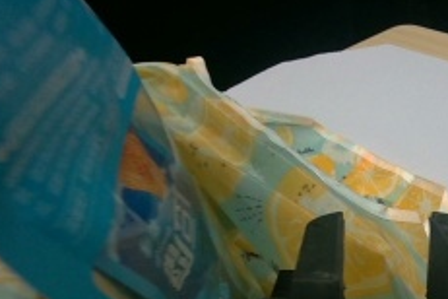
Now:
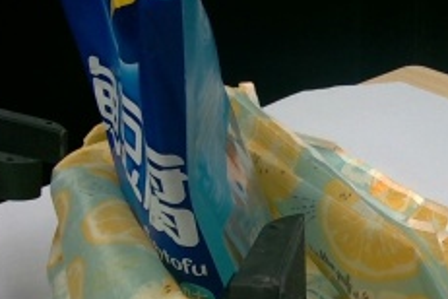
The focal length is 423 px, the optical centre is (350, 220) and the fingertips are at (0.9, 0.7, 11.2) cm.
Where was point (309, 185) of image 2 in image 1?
[258, 179]
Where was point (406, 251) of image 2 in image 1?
[375, 260]
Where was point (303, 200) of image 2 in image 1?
[248, 200]
